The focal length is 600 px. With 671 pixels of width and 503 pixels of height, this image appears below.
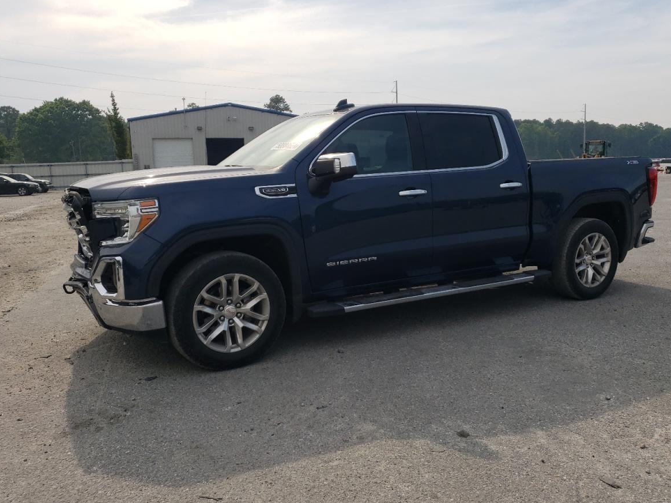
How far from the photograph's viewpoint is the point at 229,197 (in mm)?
4403

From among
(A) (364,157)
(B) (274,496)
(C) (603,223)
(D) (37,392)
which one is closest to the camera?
(B) (274,496)

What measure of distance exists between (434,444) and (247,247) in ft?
7.36

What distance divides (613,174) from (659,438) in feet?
12.2

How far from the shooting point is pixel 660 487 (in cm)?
274

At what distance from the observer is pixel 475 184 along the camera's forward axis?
5.43 m

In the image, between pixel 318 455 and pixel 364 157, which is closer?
pixel 318 455

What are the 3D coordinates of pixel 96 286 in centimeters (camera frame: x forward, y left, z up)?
(431, 171, -25)

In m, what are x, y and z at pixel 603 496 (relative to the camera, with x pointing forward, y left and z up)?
(2.68, -1.22, -1.11)

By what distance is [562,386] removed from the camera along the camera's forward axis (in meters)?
3.93

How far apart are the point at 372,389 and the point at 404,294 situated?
1.25 m

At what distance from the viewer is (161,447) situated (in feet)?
10.8

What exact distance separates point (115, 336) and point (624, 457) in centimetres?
414

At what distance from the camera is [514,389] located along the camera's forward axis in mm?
3905

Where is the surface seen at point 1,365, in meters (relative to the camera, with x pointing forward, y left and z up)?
(4.70, 2.61, -0.89)

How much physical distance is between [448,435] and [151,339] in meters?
2.23

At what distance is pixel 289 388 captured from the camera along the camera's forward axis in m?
4.06

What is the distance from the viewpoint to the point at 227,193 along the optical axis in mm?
4407

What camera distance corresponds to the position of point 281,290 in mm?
4569

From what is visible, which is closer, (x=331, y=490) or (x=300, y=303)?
(x=331, y=490)

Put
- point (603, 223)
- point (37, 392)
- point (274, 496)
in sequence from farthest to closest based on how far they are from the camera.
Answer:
1. point (603, 223)
2. point (37, 392)
3. point (274, 496)

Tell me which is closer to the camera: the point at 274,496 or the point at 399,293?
the point at 274,496

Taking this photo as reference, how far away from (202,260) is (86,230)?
3.04ft
